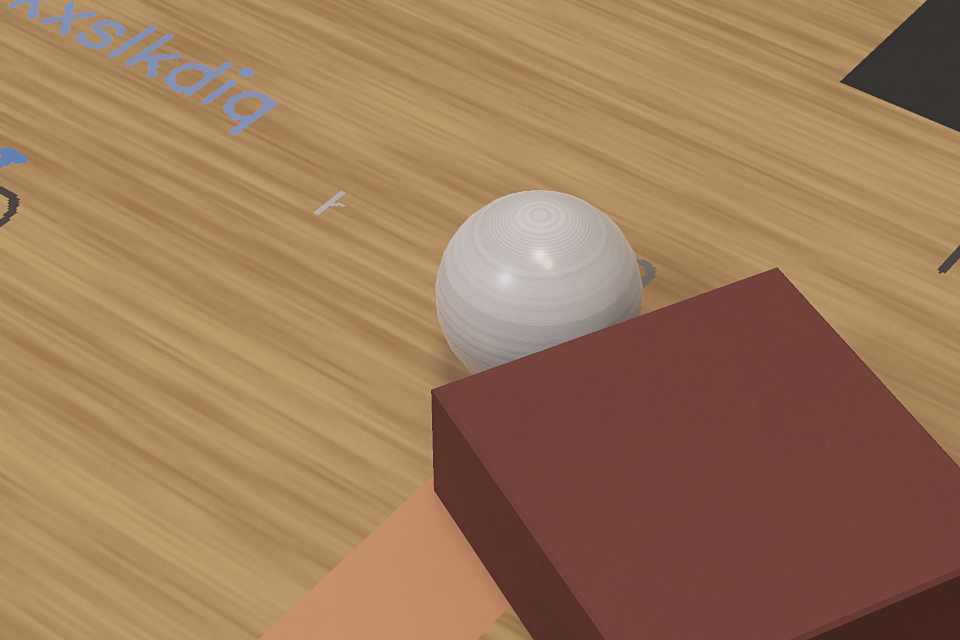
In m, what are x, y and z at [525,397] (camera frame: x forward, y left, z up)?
(0.396, -0.008, -0.014)

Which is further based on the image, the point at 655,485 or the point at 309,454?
the point at 309,454

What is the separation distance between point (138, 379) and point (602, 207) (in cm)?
10.7

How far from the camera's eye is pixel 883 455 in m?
0.385

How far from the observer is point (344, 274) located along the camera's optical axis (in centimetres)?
46.3

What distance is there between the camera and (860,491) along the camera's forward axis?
1.243ft

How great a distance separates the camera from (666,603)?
0.361 m

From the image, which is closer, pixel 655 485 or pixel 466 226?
pixel 655 485

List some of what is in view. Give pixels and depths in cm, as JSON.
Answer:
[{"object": "ball", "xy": [533, 278], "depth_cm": 40.8}]

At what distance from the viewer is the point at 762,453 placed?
1.265ft

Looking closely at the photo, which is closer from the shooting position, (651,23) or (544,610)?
(544,610)

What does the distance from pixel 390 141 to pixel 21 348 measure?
0.322 feet

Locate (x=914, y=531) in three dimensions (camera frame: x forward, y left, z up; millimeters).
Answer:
(372, -73, -35)

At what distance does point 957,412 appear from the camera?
17.02 inches

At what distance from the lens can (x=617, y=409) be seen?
1.291 ft

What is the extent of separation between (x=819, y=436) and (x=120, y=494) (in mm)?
130

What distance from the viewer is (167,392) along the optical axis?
1.434 ft

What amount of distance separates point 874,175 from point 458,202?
9.1cm
